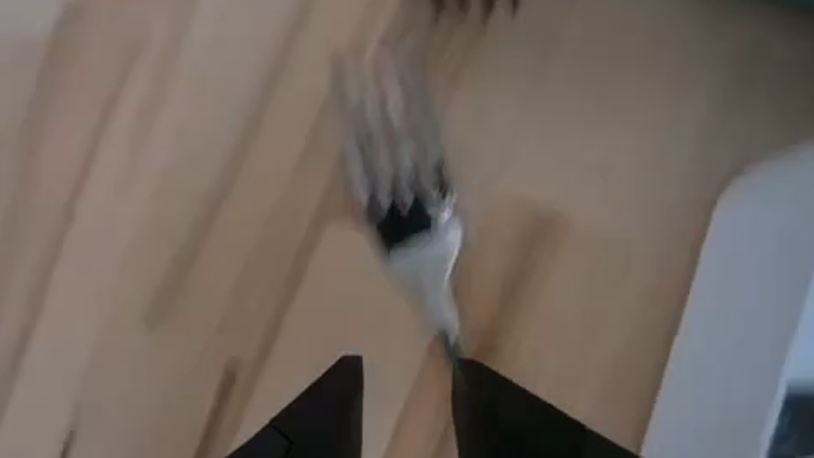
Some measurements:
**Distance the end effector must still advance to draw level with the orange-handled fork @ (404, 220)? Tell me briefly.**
0.061 m more.

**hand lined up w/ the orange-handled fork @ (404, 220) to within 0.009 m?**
no

